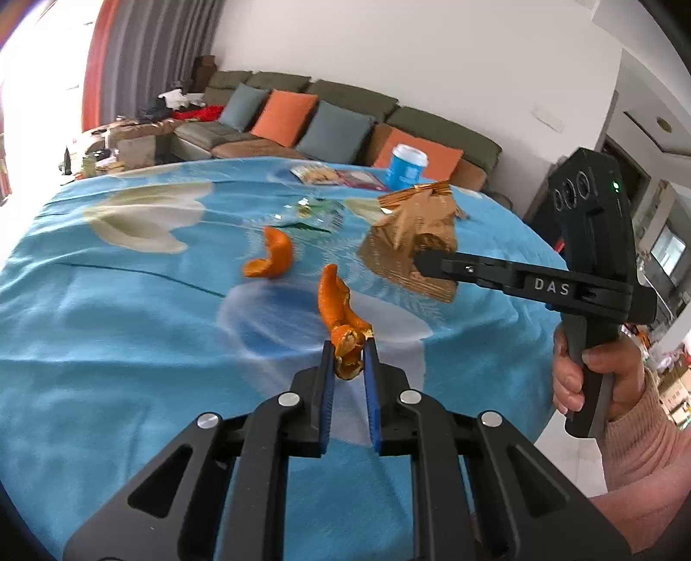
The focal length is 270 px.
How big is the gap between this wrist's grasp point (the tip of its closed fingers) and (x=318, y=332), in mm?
36

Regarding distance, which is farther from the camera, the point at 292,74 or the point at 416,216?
the point at 292,74

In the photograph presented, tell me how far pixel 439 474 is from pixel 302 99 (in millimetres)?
1857

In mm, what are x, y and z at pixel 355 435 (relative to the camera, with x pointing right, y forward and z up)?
(4, 117, -79)

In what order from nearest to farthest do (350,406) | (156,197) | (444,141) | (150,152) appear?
1. (350,406)
2. (156,197)
3. (150,152)
4. (444,141)

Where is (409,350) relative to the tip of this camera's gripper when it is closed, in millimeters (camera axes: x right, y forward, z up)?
(41, 38, -13)

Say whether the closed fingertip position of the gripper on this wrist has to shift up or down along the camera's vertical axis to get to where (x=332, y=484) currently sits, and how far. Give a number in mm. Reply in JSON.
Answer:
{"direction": "down", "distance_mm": 59}

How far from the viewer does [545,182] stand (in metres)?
1.203

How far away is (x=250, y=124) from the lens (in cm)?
165.7

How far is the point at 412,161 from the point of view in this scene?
0.376 meters

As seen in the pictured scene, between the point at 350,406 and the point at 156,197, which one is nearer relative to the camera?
the point at 350,406

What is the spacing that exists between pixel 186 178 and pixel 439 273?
0.296 metres

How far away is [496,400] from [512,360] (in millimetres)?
55

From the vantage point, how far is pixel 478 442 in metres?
0.059

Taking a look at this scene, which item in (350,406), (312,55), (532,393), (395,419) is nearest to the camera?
(395,419)

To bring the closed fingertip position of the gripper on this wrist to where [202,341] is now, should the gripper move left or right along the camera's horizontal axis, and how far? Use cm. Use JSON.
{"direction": "left", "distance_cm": 8.2}

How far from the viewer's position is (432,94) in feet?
4.367

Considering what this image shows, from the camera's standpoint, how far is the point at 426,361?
0.167 meters

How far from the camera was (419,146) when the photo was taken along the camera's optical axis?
1229 millimetres

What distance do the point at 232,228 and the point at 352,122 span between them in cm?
141.6

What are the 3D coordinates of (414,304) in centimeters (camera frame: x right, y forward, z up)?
(5.3, 20.7, -2.1)

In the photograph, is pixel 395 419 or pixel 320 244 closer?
pixel 395 419

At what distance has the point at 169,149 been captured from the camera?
5.262 feet

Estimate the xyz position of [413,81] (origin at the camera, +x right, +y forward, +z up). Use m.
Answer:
(0.431, 1.343, 1.287)

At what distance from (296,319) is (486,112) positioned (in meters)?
1.729

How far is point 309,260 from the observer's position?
0.696 feet

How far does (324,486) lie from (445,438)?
7.1 centimetres
